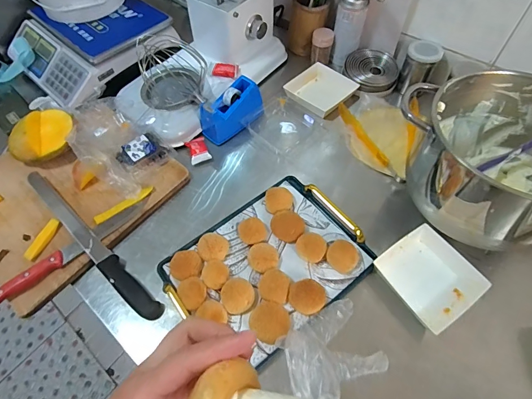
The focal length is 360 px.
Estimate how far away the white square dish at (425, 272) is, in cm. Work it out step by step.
Edge pixels: (399, 239), (463, 314)
True size across the line of sight ≈ 15.5 cm
Size in pixels = √((463 − 399)² + (314 − 239)²) = 99 px
Depth = focal length × true size ÷ size in pixels = 360 × 15.5 ÷ 99 = 56.4 cm
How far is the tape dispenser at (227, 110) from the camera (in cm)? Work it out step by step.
Edge pixels: (202, 132), (259, 89)
True size across the line of sight ≈ 15.2 cm
Size in pixels = √((259 − 202)² + (132 − 89)²) = 71 px
Depth = focal length × true size ÷ size in pixels = 360 × 15.2 ÷ 71 = 77.1 cm
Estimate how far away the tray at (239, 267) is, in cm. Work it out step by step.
Edge pixels: (180, 317), (323, 194)
True size across the line of sight ≈ 30.5 cm
Size in pixels = √((323 − 180)² + (317 − 194)²) = 189 px
Depth = focal length × true size ÷ size in pixels = 360 × 30.5 ÷ 189 = 58.1 cm
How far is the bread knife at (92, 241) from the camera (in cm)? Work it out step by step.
Edge pixels: (28, 177), (158, 318)
True size across the line of sight ≈ 33.2 cm
Size in pixels = √((158 − 28)² + (318 − 177)²) = 192 px
Depth = focal length × true size ÷ size in pixels = 360 × 33.2 ÷ 192 = 62.3 cm
